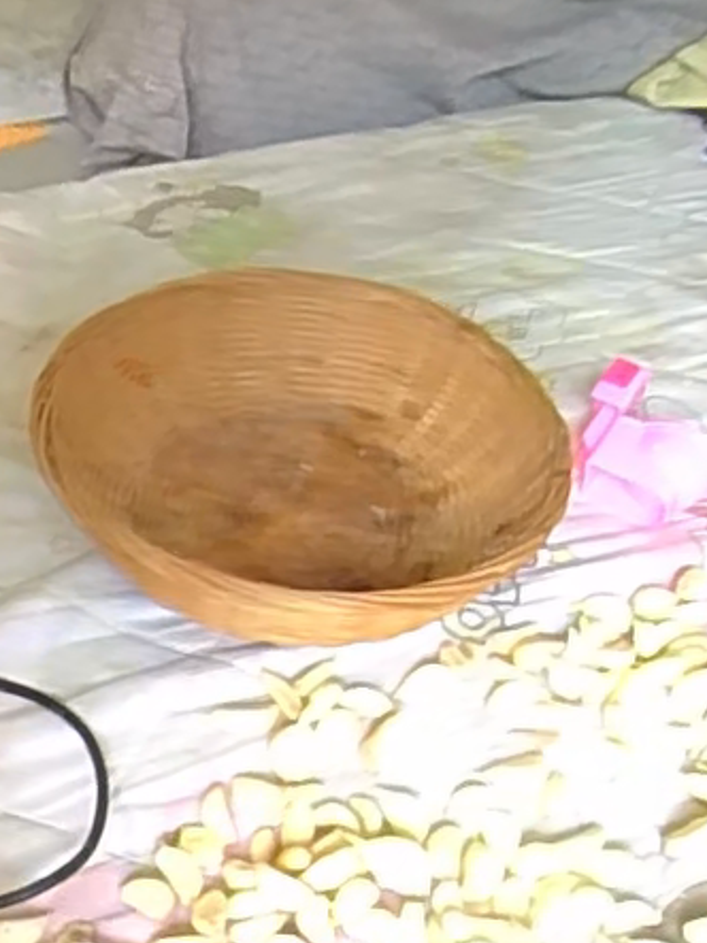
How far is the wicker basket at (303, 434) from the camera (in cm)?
58.6
